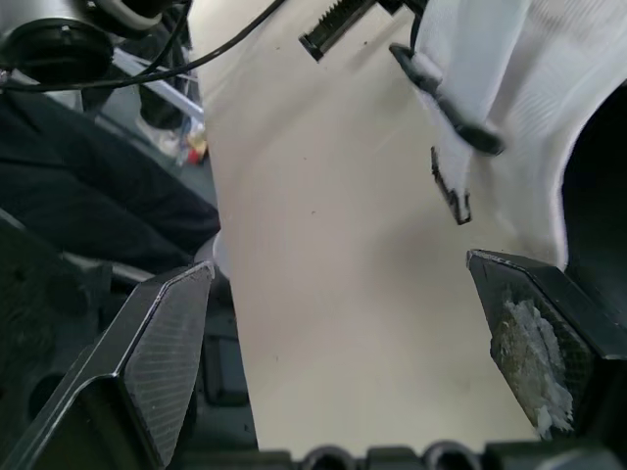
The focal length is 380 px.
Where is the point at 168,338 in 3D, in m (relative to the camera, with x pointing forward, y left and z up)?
(0.076, 0.029, -0.020)

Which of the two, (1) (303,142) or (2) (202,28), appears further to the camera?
(2) (202,28)

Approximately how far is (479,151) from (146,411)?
4.01 inches

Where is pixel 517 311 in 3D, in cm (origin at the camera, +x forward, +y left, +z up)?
(7.9, -4.2, -1.6)

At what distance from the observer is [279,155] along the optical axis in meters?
0.237

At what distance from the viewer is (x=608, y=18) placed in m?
0.078

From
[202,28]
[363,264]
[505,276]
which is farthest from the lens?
[202,28]

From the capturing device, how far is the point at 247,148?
25.5 centimetres

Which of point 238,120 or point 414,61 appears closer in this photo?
point 414,61

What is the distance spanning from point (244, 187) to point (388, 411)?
0.508 ft

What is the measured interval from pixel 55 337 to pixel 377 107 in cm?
23.5

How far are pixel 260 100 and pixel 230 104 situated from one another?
0.096 ft

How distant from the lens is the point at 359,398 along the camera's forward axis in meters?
0.156

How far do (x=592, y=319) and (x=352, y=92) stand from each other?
18.7cm

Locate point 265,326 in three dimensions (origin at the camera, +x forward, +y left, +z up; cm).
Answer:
(19.4, 2.5, -4.6)

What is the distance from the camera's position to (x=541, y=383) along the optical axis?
7.2 centimetres

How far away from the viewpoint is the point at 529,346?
7.5cm

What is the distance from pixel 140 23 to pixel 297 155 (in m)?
0.137

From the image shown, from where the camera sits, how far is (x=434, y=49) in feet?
0.385

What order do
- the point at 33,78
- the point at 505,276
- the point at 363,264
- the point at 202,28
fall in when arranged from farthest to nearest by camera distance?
the point at 202,28 > the point at 33,78 > the point at 363,264 > the point at 505,276

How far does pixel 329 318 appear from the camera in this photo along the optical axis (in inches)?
6.94

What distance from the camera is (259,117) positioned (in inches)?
10.29

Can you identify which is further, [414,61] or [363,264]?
[363,264]
